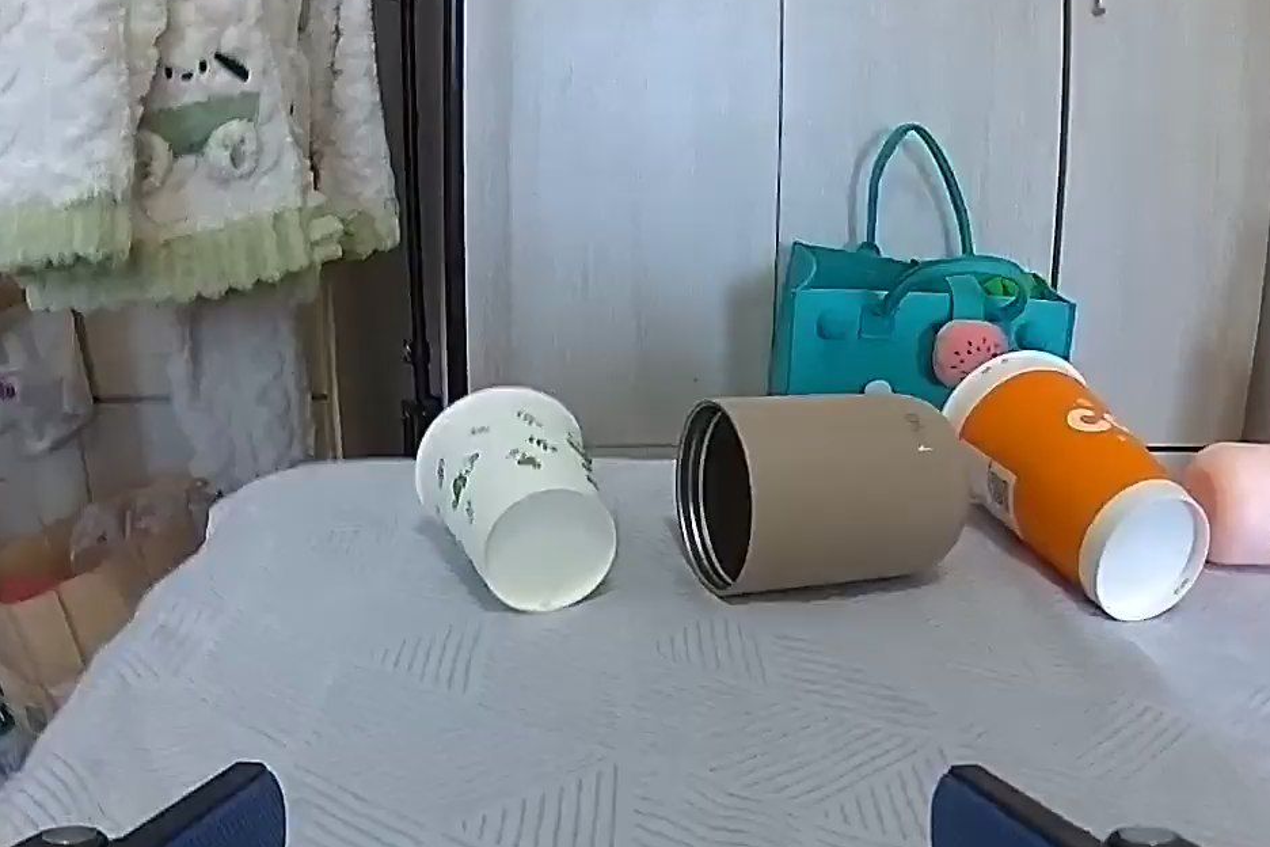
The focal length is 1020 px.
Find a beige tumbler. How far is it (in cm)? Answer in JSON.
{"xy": [791, 492], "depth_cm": 36.1}
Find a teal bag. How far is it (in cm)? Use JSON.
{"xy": [859, 314], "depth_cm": 90.4}
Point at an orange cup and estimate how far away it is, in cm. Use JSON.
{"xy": [1071, 479], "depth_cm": 38.9}
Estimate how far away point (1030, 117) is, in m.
1.02
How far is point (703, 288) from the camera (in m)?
1.08
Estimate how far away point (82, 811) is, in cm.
25.2
